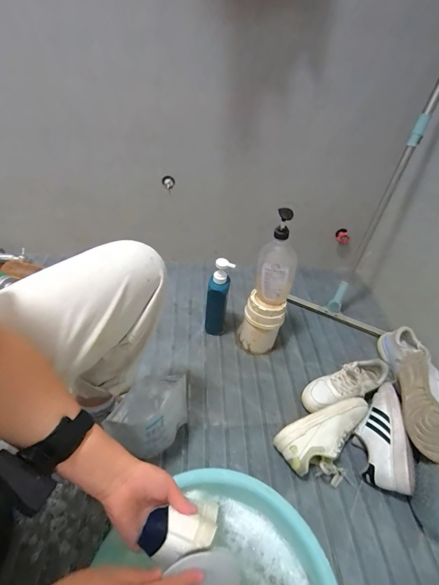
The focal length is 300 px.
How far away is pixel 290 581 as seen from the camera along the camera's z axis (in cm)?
48.1

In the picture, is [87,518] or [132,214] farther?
[132,214]

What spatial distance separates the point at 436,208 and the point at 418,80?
421 mm

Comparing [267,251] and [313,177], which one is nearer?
[267,251]

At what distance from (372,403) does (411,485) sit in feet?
0.60

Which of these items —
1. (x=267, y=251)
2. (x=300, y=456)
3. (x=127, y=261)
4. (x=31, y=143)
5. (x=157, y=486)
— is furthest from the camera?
(x=31, y=143)

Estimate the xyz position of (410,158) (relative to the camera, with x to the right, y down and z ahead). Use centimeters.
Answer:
(48.5, -33.9, 75.5)

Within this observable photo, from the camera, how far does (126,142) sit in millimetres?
933

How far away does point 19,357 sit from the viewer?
0.33 meters

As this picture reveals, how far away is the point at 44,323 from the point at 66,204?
0.81m

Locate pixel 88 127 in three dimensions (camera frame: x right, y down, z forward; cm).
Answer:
(-41.0, -51.6, 92.9)

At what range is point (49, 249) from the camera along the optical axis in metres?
1.09

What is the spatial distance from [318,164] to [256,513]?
0.99 metres

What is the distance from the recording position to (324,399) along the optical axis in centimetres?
74.6

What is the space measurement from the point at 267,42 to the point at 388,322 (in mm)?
909

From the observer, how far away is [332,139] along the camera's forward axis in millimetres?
889

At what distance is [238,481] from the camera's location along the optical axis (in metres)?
0.55

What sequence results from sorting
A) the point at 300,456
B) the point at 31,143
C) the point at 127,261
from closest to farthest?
the point at 127,261 → the point at 300,456 → the point at 31,143

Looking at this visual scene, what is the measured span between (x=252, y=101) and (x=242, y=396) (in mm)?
819

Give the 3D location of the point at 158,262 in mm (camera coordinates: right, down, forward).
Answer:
(-95, -47, 465)

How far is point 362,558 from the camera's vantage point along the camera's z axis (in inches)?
22.66

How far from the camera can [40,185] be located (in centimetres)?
101.9

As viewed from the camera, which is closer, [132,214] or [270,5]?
[270,5]
